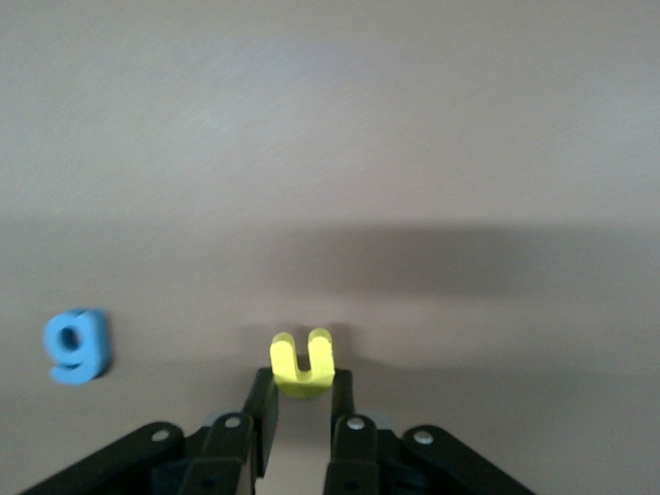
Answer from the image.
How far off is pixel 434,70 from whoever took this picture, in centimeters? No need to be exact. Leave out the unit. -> 16
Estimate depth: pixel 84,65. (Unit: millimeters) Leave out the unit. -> 164
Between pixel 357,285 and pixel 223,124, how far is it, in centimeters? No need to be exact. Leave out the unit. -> 9
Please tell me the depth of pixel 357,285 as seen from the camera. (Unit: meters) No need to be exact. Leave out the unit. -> 0.17
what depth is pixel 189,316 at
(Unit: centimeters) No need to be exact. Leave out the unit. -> 18
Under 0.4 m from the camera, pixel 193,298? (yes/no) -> Yes.
